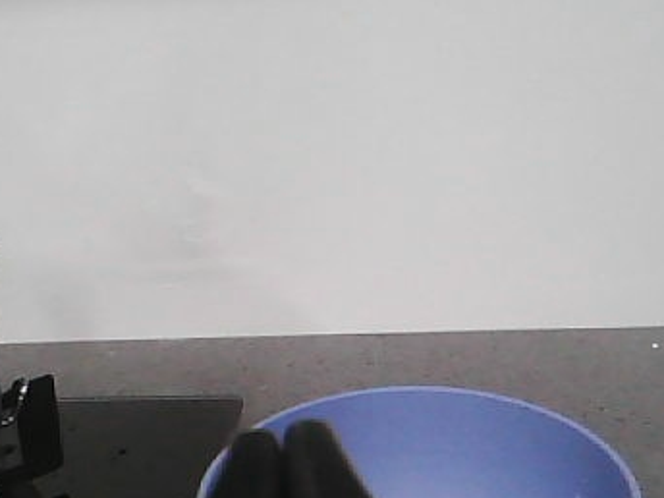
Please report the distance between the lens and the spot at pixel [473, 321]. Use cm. 66.1 centimeters.
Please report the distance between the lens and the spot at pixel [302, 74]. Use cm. 60.9 centimeters.
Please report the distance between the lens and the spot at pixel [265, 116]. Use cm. 61.8 centimeters.
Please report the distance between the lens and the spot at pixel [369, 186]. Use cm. 63.3 centimeters.
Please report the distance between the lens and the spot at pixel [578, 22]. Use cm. 59.2 centimeters.
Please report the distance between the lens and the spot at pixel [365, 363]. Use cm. 60.6 centimeters.
